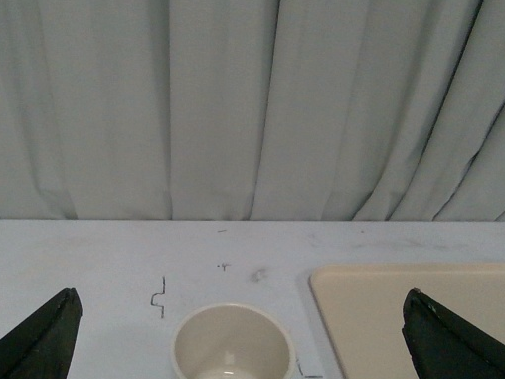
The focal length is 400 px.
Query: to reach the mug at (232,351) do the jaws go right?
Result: yep
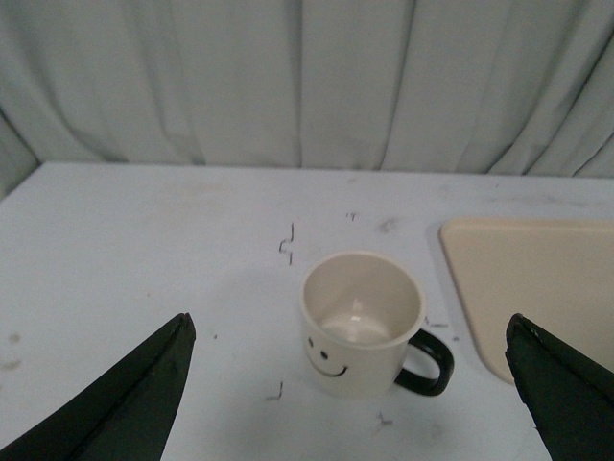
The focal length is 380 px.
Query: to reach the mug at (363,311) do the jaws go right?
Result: yep
